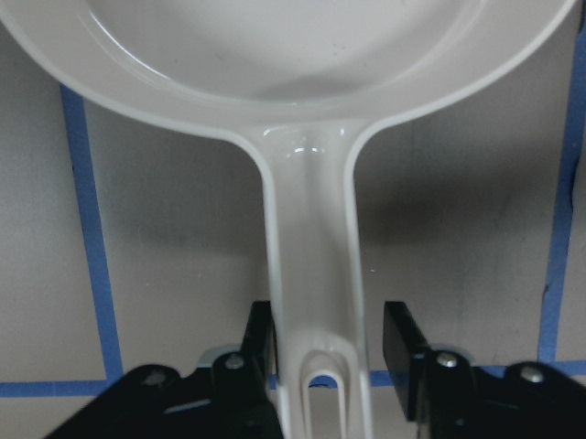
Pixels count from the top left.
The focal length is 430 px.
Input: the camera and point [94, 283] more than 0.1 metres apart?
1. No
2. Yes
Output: 2
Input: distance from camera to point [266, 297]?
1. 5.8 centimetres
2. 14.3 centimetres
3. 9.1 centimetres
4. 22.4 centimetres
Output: 4
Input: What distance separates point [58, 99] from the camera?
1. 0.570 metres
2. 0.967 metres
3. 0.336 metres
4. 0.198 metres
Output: 4
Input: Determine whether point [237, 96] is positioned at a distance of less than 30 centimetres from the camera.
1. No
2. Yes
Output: 2
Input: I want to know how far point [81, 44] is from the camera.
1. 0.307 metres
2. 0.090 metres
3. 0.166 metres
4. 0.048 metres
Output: 3
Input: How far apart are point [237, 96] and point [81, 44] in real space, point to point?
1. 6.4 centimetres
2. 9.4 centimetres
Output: 1
